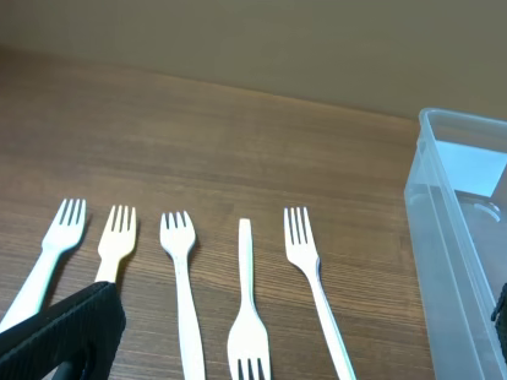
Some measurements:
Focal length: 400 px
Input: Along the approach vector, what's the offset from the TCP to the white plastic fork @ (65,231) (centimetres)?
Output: 18.8 cm
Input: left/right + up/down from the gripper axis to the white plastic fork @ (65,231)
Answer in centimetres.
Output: 19.9 cm to the left, 11.8 cm down
